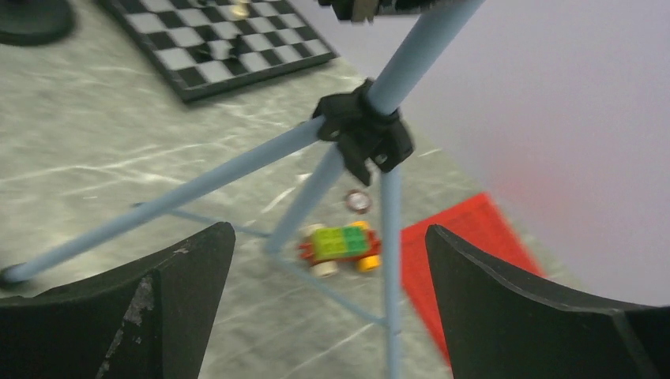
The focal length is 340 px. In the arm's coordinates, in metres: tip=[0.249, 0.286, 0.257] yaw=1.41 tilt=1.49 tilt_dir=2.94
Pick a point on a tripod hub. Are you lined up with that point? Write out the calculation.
Tripod hub: at (366, 133)
Where the gripper would land, going straight down: (230, 340)
Gap right in the image: about 0.022 m
Gap up in the image: about 0.068 m
Image right, in the arm's axes = (cos(yaw), sin(yaw)) = (cos(1.41), sin(1.41)) = (0.160, 0.987)
Image up, in the arm's axes = (-sin(yaw), cos(yaw)) = (-0.987, 0.160)
Move = gap right * image right + gap up * image up = 0.022 * (0.160, 0.987) + 0.068 * (-0.987, 0.160) = (-0.064, 0.033) m
New position = tip + move = (0.249, 0.286) + (-0.064, 0.033) = (0.185, 0.319) m
Distance to move = sqrt((-0.064)^2 + 0.033^2) = 0.072 m
Lined up (within 0.02 m)? 0.072 >= 0.02, so no
